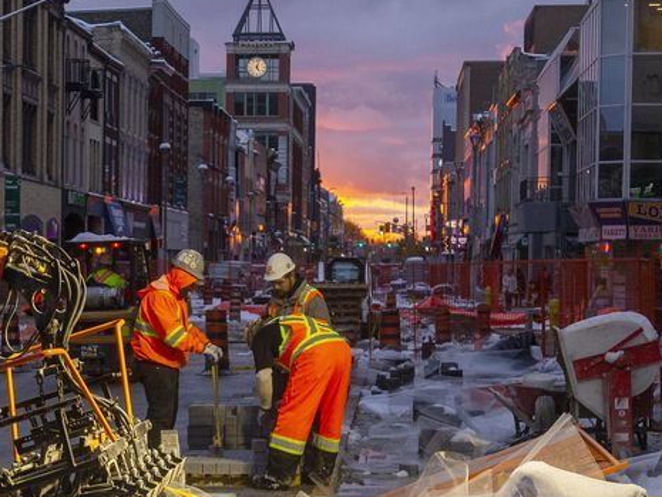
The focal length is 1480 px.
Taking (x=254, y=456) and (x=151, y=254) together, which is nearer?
(x=254, y=456)

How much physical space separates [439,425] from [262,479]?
433 cm

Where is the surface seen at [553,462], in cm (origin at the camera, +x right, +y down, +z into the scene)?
(141, 136, 948)

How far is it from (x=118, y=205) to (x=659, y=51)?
79.9ft

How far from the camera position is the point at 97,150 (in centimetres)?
6363

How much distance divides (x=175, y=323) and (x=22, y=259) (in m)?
3.53

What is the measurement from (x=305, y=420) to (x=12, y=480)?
3.40 meters

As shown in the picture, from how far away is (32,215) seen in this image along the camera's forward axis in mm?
49864

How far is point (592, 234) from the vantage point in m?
57.4

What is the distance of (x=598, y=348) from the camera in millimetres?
14131

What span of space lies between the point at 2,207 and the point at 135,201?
27387 millimetres

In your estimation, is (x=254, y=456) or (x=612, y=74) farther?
(x=612, y=74)

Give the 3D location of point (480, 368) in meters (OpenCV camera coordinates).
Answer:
(2.54, 2.05, 25.43)

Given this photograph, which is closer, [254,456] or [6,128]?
[254,456]

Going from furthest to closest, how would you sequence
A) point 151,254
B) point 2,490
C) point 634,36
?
point 634,36
point 151,254
point 2,490

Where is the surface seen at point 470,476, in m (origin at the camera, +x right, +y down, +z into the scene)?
(0.90, 1.48, 9.64)

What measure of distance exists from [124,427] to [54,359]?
0.65m

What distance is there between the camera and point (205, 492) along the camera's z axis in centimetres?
1070

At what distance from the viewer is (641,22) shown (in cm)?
5723

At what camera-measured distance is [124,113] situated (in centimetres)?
7043

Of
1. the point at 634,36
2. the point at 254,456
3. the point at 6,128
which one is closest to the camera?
the point at 254,456

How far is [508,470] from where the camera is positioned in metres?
9.81

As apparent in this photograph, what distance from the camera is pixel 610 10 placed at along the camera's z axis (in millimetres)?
57505
